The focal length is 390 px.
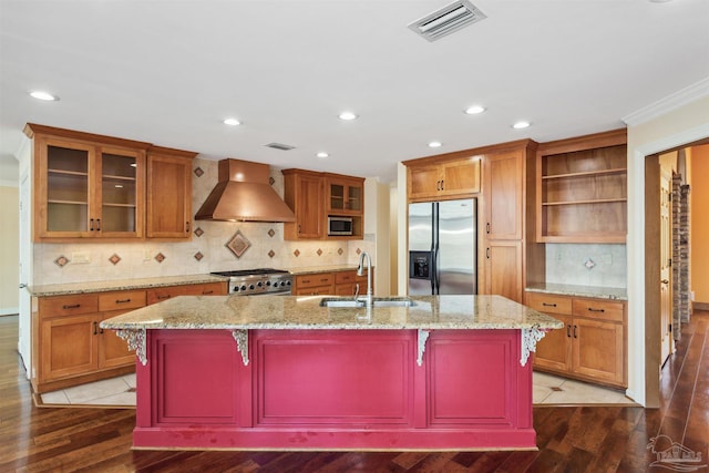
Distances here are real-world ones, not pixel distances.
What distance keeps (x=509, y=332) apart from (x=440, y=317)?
19.7 inches

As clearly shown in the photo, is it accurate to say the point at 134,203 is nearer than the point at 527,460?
No

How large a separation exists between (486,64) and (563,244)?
2734 millimetres

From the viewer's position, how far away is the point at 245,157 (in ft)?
16.0

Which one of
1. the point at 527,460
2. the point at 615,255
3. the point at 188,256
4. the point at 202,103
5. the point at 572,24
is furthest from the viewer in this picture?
the point at 188,256

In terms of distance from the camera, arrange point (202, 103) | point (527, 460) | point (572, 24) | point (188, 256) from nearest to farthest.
point (572, 24)
point (527, 460)
point (202, 103)
point (188, 256)

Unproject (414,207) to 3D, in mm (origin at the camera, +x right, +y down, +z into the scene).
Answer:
(732, -349, 4750)

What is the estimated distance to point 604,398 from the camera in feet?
10.8

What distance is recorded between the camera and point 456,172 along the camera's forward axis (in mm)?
4445

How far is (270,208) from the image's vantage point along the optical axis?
5047 millimetres

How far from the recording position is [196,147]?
430 centimetres

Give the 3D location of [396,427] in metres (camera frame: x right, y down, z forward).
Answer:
(0.27, 1.22, 2.50)

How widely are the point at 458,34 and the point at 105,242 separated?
12.7ft

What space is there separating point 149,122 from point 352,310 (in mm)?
2405

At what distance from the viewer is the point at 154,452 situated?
8.02ft

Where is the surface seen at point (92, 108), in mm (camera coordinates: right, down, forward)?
(-1984, -973, 2967)

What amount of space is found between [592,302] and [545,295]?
0.39 m

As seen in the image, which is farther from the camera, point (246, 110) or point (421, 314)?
point (246, 110)

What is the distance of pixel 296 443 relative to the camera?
250cm

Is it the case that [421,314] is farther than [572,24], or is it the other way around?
[421,314]

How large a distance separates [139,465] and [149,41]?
237 centimetres

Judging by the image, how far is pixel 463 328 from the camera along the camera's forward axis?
2.21 metres

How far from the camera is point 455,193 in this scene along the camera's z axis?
4430 mm
